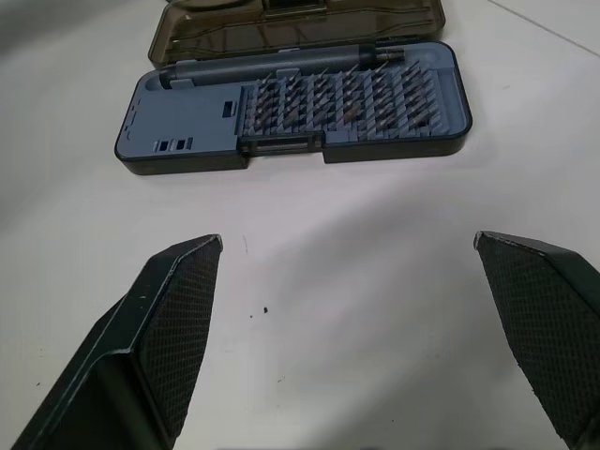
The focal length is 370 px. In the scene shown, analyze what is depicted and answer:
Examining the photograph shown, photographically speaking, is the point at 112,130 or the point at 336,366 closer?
the point at 336,366

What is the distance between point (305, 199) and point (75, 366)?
151 mm

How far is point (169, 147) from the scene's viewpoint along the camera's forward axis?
0.21m

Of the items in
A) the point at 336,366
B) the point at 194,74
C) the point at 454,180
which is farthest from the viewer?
the point at 194,74

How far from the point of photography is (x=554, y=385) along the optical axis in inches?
2.78

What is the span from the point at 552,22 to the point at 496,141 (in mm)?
116

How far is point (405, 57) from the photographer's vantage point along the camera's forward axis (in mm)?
222

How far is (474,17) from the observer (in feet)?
0.83

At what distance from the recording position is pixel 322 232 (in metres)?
0.19

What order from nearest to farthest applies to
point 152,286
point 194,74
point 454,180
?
point 152,286, point 454,180, point 194,74

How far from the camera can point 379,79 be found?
21.7 cm

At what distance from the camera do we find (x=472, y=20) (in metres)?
0.25

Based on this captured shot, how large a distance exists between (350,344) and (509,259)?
8.5 centimetres

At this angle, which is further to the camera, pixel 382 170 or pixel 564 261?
pixel 382 170

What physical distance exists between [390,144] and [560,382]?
147mm

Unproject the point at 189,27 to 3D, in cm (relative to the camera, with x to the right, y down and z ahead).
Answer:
(-8.2, -15.3, 28.4)

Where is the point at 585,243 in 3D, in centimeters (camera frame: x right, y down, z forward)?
(12.9, 0.8, 16.2)

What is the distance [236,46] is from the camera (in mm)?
265

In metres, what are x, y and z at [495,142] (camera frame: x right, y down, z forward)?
(0.108, -0.045, 0.199)

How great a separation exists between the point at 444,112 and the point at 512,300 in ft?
0.46

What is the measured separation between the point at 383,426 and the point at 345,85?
177mm

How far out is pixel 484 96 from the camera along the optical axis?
21.7cm
